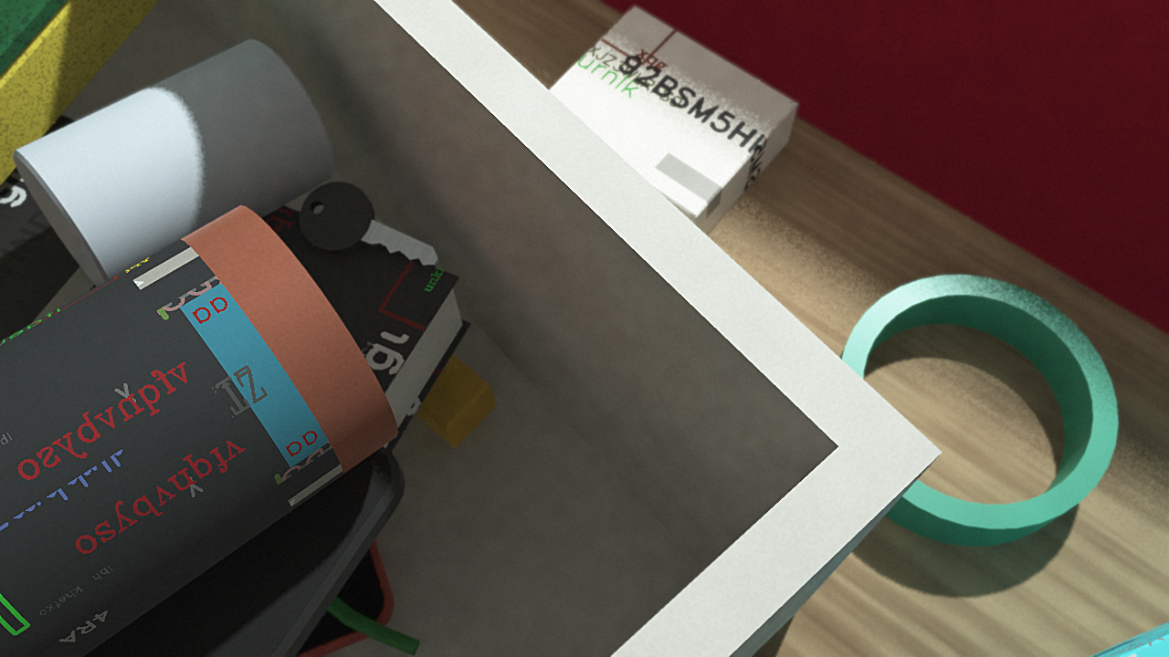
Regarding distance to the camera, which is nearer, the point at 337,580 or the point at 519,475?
the point at 337,580

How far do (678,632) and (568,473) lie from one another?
0.614ft

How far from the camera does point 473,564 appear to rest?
1.135ft

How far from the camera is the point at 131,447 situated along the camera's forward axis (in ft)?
0.635

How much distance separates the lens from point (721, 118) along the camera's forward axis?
39.3cm

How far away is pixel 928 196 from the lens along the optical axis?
1.332ft

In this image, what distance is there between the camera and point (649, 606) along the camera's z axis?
33.8 centimetres

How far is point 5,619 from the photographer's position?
18.7 cm

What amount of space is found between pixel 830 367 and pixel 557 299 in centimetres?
9.8

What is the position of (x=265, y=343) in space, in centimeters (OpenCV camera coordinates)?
(-6.4, 0.3, 20.4)

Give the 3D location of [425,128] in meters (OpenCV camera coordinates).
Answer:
(-0.042, -0.053, 0.269)

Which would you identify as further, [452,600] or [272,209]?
[452,600]

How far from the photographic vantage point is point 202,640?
0.235 meters

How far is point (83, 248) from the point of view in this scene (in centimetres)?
26.7

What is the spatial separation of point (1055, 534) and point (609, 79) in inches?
9.14

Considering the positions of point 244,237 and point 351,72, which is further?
point 351,72

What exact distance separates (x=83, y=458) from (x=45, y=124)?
16.4cm
